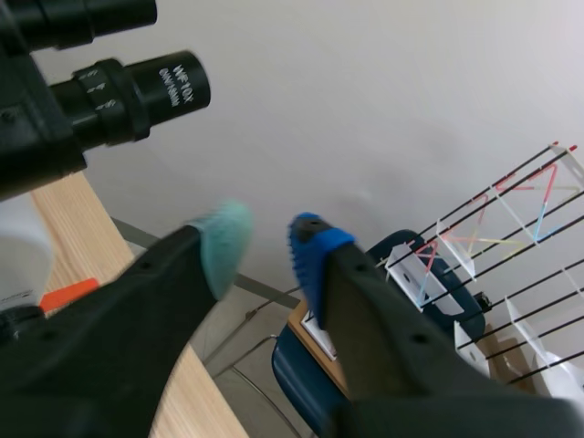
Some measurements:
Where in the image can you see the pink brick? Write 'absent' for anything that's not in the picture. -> absent
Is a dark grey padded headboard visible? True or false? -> false
